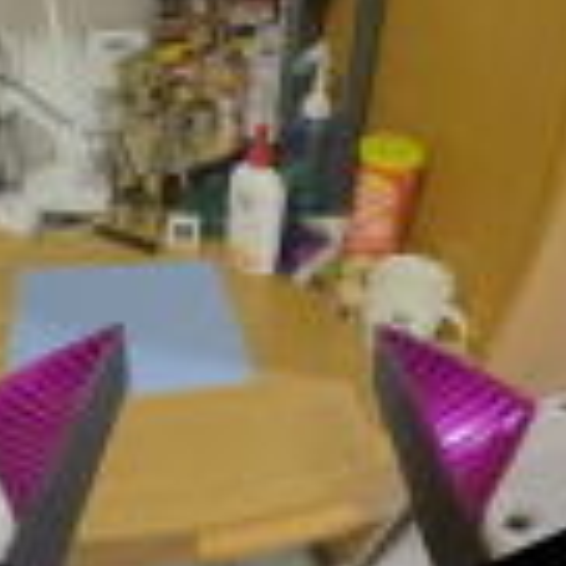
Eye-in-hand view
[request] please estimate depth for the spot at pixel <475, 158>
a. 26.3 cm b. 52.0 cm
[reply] b
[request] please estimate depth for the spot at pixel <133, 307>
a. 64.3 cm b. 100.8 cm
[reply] a
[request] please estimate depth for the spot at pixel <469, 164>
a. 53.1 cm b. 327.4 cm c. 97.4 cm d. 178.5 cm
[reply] a
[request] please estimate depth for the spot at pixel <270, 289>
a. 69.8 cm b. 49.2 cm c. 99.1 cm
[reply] a
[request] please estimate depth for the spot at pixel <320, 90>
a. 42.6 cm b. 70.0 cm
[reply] b
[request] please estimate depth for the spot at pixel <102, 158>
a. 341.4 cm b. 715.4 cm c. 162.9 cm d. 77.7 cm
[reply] d
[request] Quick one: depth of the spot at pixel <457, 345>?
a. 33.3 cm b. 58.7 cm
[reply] b
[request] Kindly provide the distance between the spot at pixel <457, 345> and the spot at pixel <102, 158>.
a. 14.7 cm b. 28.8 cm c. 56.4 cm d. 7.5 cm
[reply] c
